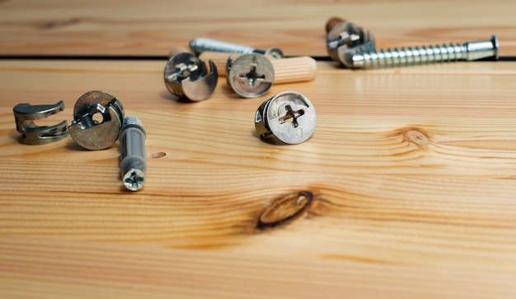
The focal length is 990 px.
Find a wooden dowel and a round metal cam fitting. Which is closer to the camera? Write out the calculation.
Wooden dowel: at (279, 66), depth ≈ 30.1 cm
Round metal cam fitting: at (286, 118), depth ≈ 25.5 cm
Comparison: 25.5 < 30.1
Closer: round metal cam fitting
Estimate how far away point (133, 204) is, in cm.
22.7
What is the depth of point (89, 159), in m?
0.250
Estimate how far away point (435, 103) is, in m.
0.277
